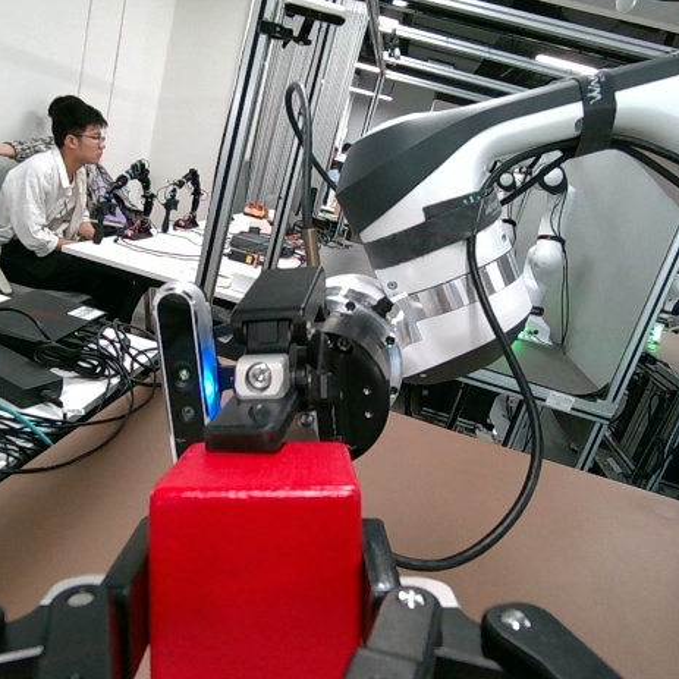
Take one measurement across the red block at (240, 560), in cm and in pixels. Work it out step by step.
Real span ≈ 4.8 cm
Opposite edges: (148, 560), (361, 560)
Apparent span = 361 - 148 = 213 px
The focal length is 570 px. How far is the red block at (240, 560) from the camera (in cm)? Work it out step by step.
Distance from the camera = focal length · real span / apparent span = 570 · 4.8 / 213 = 12.8 cm
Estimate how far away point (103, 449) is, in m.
0.83
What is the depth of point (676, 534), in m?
1.06
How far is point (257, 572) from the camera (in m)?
0.13
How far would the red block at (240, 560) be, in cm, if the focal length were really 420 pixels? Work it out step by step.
Distance from the camera = focal length · real span / apparent span = 420 · 4.8 / 213 = 9.5 cm
